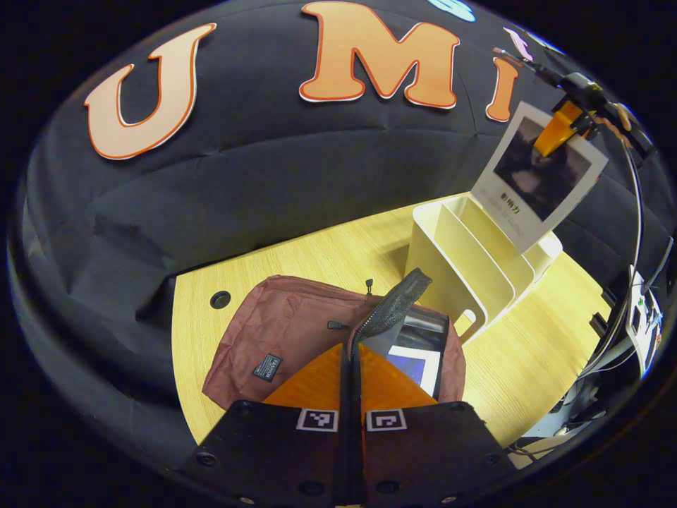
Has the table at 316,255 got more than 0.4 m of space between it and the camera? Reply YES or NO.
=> YES
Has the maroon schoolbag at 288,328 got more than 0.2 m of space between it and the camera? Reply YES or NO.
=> YES
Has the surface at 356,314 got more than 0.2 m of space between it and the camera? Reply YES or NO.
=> YES
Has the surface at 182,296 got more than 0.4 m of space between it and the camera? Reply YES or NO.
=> YES
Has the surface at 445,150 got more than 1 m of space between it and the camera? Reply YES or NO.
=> NO
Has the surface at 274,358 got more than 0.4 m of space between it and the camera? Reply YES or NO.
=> NO
